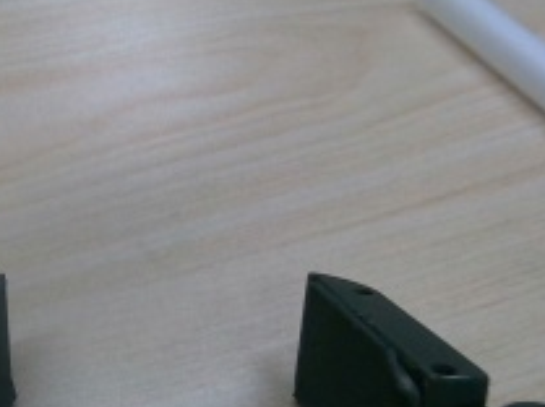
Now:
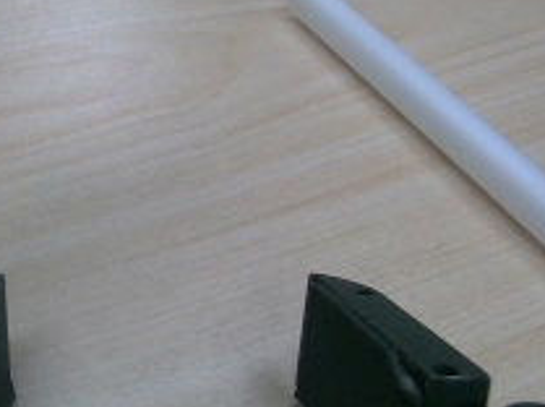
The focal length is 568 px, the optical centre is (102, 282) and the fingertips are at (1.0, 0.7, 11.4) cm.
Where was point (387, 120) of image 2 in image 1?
[528, 114]
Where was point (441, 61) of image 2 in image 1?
out of view
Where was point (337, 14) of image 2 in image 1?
[472, 7]
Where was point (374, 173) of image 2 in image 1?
[519, 167]
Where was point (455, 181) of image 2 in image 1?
out of view
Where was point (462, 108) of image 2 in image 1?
out of view
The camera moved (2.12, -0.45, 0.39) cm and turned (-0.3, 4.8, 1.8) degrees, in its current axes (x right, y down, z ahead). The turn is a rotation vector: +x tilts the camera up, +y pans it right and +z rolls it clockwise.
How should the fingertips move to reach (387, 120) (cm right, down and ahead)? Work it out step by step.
Match in image 1: (528, 114)
Lens distortion: small
Corrected for the turn = (528, 114) rotated by (0.3, -4.8, -1.8) degrees = (453, 108)
Disparity in x = 453 − 387 = 66 px
Pixels from centre = 453 − 102 = 351 px
Depth = (focal length × move right − pixels from centre × move ahead) / disparity = (568 × 2.12 − 351 × 0.39) / 66 = (1204.16 − 136.89) / 66 = 1067.27 / 66 = 16.2 cm
Right of the camera = (x − centre x) × depth / focal length = (387 − 102) × 16.2 / 568 = 8.1 cm
Down from the camera = (y − centre y) × depth / focal length = (120 − 282) × 16.2 / 568 = -4.6 cm
From the fingertips = (right, down, depth) − fingertips = (8.1, -4.6, 16.2) − (1.0, 0.7, 11.4) = (7.1, -5.3, 4.8) cm
Between the fingers? no
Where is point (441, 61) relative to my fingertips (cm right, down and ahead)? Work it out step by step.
Match in image 1: out of view, so can't triangulate
Depth ≈ 17.2 cm
Right of the camera ≈ 10.4 cm
Down from the camera ≈ -6.8 cm
From the fingertips = (right, down, depth) − fingertips = (10.4, -6.8, 17.2) − (1.0, 0.7, 11.4) = (9.4, -7.5, 5.8) cm
Between the fingers? no
